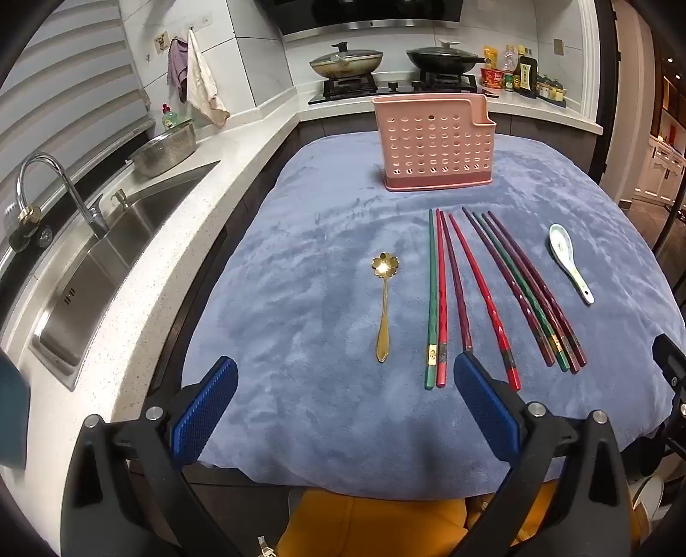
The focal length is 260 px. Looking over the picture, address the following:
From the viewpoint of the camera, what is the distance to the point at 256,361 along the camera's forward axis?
0.794ft

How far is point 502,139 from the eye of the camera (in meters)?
0.508

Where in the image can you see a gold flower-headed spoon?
[383,300]

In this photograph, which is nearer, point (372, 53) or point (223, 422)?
point (223, 422)

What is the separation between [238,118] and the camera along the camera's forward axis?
0.790 meters

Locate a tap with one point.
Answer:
[75,195]

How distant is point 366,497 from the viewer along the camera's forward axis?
160 millimetres

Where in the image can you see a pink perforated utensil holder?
(433, 145)

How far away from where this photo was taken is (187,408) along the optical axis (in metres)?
0.069

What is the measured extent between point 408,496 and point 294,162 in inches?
25.37

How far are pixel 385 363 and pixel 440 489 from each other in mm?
121

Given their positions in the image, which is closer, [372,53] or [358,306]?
[358,306]

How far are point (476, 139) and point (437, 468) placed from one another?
1.348ft

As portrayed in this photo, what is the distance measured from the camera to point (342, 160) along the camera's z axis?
517mm

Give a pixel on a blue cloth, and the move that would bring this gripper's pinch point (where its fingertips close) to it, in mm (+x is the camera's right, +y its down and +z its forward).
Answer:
(325,266), offset (-20, -48, 173)

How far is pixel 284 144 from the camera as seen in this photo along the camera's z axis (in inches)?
26.65

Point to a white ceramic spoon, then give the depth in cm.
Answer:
(568,259), 23.8 cm

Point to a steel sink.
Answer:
(107,266)

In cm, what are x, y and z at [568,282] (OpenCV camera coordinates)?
(26.2, 0.5, 22.3)

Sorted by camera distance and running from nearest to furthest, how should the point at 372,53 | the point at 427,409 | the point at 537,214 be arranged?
the point at 427,409 → the point at 537,214 → the point at 372,53

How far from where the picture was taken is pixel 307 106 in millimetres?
828

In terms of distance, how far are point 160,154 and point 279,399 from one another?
0.811 metres

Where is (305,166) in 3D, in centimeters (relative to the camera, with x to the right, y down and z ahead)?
(-8.1, -23.9, 52.7)
